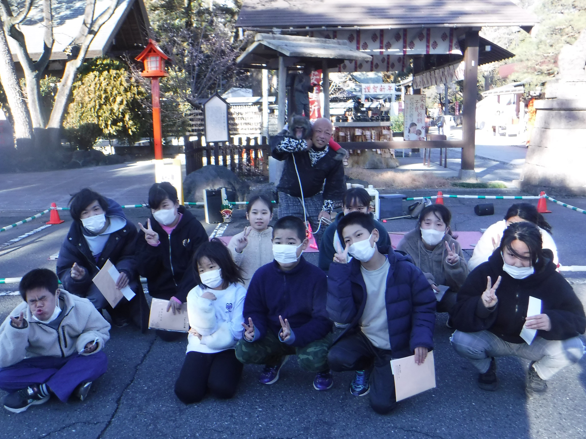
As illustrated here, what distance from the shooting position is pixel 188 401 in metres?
3.10

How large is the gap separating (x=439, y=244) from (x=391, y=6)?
842 centimetres

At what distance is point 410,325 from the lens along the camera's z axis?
3.05 m

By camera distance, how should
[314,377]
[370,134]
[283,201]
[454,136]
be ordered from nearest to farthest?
[314,377], [283,201], [370,134], [454,136]

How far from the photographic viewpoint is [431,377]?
9.68ft

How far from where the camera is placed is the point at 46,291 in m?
2.99

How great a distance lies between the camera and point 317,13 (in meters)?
10.2

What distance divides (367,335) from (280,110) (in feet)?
21.4

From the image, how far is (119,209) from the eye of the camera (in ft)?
13.5

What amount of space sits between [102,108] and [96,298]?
13971 millimetres

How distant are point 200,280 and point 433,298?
56.4 inches

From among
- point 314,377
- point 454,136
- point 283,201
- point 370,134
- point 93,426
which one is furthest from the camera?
point 454,136

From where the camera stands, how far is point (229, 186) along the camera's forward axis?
9.21 metres

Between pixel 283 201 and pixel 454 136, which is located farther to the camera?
pixel 454 136

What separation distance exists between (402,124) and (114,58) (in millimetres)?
12536

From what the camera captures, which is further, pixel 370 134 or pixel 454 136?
pixel 454 136

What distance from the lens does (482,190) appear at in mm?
9845

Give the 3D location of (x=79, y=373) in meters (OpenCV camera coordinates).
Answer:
(-1.29, 0.92, 3.12)

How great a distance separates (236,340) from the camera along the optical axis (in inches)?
130

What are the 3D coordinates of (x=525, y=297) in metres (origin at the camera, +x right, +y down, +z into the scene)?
(1.35, 0.45, 3.01)

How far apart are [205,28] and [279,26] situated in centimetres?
1026

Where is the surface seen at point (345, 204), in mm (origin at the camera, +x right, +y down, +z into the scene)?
(397, -114, 3945)

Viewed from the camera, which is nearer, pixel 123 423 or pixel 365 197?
pixel 123 423
